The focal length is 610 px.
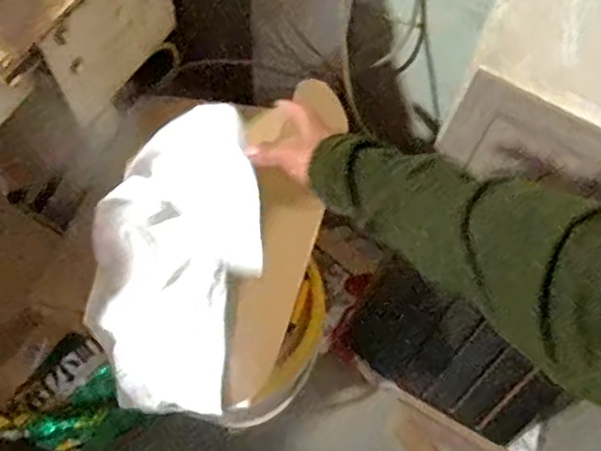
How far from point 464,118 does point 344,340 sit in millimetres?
555

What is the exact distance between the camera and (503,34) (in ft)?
2.666

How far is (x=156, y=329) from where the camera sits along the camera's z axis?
773mm

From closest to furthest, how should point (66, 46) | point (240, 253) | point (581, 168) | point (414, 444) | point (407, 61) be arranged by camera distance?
point (66, 46) < point (240, 253) < point (581, 168) < point (407, 61) < point (414, 444)

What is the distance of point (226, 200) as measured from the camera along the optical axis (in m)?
0.700

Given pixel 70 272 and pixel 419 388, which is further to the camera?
pixel 419 388

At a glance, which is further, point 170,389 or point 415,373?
point 415,373

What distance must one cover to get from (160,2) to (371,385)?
0.836 metres

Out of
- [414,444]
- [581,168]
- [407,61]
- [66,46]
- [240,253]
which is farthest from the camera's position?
[414,444]

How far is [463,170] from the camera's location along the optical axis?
93.2 centimetres

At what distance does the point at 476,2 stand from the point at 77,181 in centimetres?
73.1

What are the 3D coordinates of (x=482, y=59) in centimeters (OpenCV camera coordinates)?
(25.3, -23.2, 85.4)

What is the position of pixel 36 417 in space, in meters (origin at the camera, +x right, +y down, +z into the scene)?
(-0.457, 0.334, 1.052)

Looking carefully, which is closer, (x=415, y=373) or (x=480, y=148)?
(x=480, y=148)

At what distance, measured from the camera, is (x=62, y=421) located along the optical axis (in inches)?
42.41

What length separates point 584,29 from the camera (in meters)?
0.751

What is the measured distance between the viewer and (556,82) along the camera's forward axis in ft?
2.690

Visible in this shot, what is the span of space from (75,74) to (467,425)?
960mm

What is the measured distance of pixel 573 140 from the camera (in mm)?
845

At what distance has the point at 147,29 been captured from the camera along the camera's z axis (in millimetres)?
765

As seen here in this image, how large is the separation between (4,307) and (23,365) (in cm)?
10.6

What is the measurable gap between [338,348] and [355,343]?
3.6 cm

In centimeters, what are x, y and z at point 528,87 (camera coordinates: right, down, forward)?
(31.4, -19.0, 84.5)
